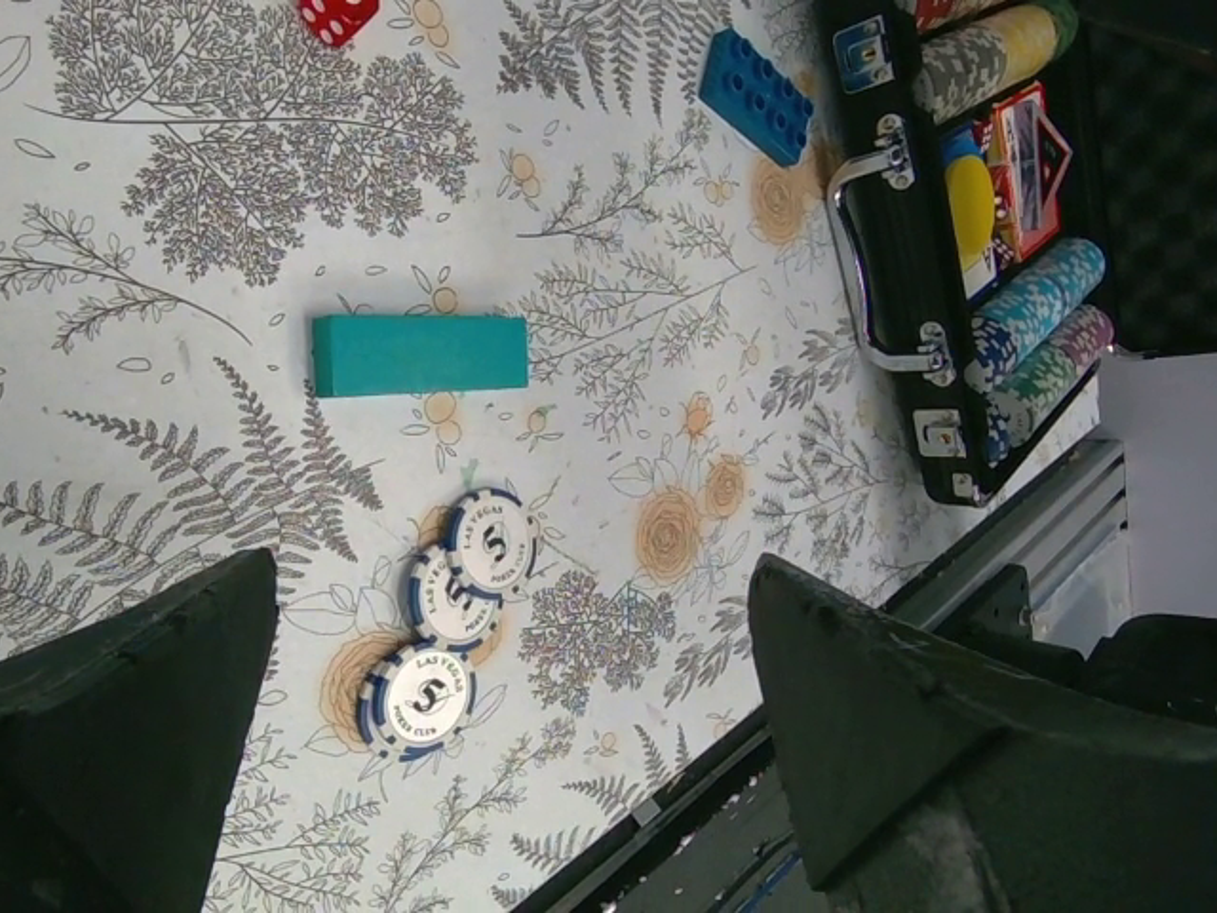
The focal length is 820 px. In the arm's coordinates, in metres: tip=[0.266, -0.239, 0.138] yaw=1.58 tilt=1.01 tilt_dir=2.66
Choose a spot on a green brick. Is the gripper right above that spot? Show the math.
Green brick: at (375, 352)
Where the gripper would land: (260, 515)
Error right in the picture ≈ 0.031 m
Error up in the picture ≈ 0.051 m
Picture right, in the arm's axes = (cos(yaw), sin(yaw)) = (cos(1.58), sin(1.58)) = (-0.009, 1.000)
Picture up, in the arm's axes = (-sin(yaw), cos(yaw)) = (-1.000, -0.009)
Move = error right × picture right + error up × picture up = 0.031 × (-0.009, 1.000) + 0.051 × (-1.000, -0.009) = (-0.051, 0.031) m
New position = tip + move = (0.266, -0.239) + (-0.051, 0.031) = (0.215, -0.208) m
Length of the move = √((-0.051)² + 0.031²) = 0.060 m
Lined up (within 0.02 m)? 0.060 ≥ 0.02, so no
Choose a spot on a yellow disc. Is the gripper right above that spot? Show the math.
Yellow disc: at (968, 185)
Where the gripper would land: (260, 515)
Error right in the picture ≈ 0.344 m
Error up in the picture ≈ 0.155 m
Picture right, in the arm's axes = (cos(yaw), sin(yaw)) = (cos(1.58), sin(1.58)) = (-0.009, 1.000)
Picture up, in the arm's axes = (-sin(yaw), cos(yaw)) = (-1.000, -0.009)
Move = error right × picture right + error up × picture up = 0.344 × (-0.009, 1.000) + 0.155 × (-1.000, -0.009) = (-0.158, 0.343) m
New position = tip + move = (0.266, -0.239) + (-0.158, 0.343) = (0.108, 0.104) m
Length of the move = √((-0.158)² + 0.343²) = 0.378 m
Lined up (within 0.02 m)? 0.378 ≥ 0.02, so no
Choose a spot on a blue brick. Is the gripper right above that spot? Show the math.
Blue brick: at (746, 90)
Where the gripper would land: (260, 515)
Error right in the picture ≈ 0.207 m
Error up in the picture ≈ 0.177 m
Picture right, in the arm's axes = (cos(yaw), sin(yaw)) = (cos(1.58), sin(1.58)) = (-0.009, 1.000)
Picture up, in the arm's axes = (-sin(yaw), cos(yaw)) = (-1.000, -0.009)
Move = error right × picture right + error up × picture up = 0.207 × (-0.009, 1.000) + 0.177 × (-1.000, -0.009) = (-0.179, 0.205) m
New position = tip + move = (0.266, -0.239) + (-0.179, 0.205) = (0.087, -0.034) m
Length of the move = √((-0.179)² + 0.205²) = 0.272 m
Lined up (within 0.02 m)? 0.272 ≥ 0.02, so no
